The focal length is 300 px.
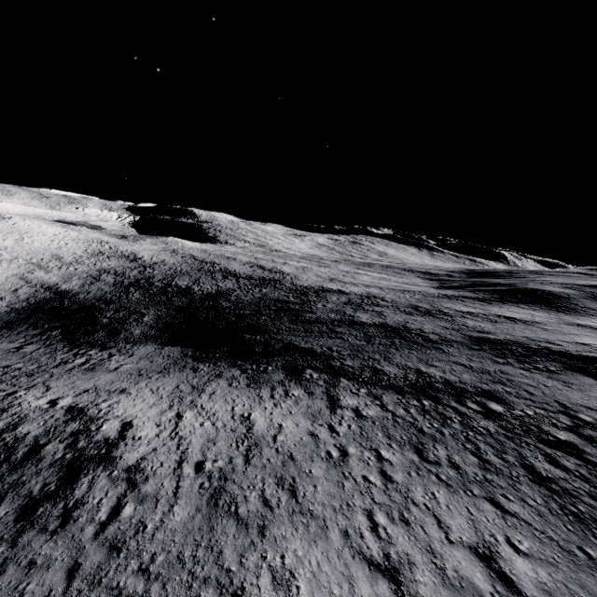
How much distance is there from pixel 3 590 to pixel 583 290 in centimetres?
10458

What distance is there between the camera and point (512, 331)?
38.1 metres

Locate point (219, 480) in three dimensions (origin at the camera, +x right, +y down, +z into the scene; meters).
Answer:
(-3.22, 7.45, 12.19)

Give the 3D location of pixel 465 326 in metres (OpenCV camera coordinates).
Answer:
(22.57, 3.86, 40.47)

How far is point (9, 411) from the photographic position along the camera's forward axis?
19.0 meters

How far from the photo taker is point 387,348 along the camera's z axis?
1238 inches

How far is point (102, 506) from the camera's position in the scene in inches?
425

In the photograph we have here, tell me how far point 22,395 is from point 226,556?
22.3 metres

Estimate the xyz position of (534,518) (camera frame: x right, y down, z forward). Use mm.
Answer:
(8458, 7888, 10719)

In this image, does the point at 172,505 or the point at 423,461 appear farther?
the point at 423,461

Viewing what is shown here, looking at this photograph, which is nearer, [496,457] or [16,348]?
[496,457]

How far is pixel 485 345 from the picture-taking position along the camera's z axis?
105 feet

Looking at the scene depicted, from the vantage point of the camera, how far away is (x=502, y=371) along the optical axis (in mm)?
24828

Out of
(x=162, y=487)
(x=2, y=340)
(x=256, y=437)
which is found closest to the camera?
(x=162, y=487)

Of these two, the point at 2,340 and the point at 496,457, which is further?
the point at 2,340

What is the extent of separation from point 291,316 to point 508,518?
122 feet

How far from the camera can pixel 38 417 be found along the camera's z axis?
59.4ft

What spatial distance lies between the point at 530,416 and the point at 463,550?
12.1m

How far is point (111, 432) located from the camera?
53.0 feet

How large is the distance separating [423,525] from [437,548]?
83 centimetres

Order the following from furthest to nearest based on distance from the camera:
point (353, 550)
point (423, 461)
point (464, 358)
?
1. point (464, 358)
2. point (423, 461)
3. point (353, 550)

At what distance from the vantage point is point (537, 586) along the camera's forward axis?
27.5 feet

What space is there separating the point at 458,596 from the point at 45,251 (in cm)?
9965
